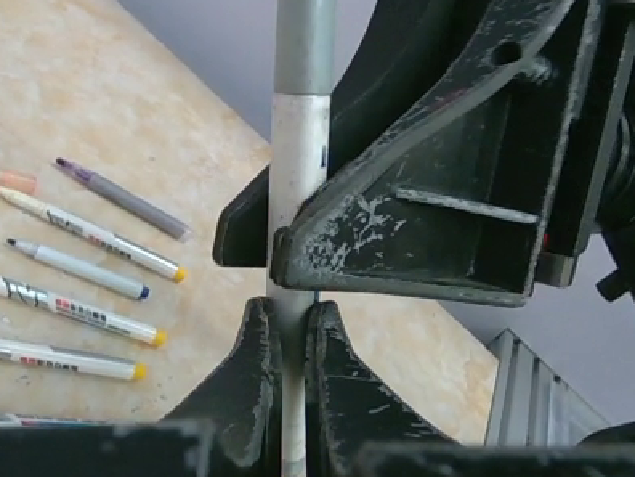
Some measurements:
**So how far is point x=408, y=342 from point x=143, y=232 in cm? Return JSON.**
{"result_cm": 25.6}

**So how far is the pen @ x=297, y=154 from point x=26, y=344 in cm? Return JSON.**
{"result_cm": 23.8}

**So how far is point x=4, y=429 from point x=135, y=315 in cm? Return JSON.**
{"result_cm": 36.2}

**So how far is point x=465, y=93 from point x=276, y=68 in cm? Return JSON.**
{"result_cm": 4.8}

**Can you tell how far the pen @ x=297, y=154 is from the camera in cm? Return JSON.**
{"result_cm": 13.1}

**What's farther from the viewpoint: point x=143, y=232 or point x=4, y=429? Return JSON.**
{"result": "point x=143, y=232"}

**Tell me how far into the scene point x=276, y=68 sits, measured from the camera. Answer in cm. Return JSON.**
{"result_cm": 12.9}

**Distance from camera: which is greater, point x=465, y=93 or point x=26, y=344? Return JSON.**
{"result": "point x=26, y=344"}

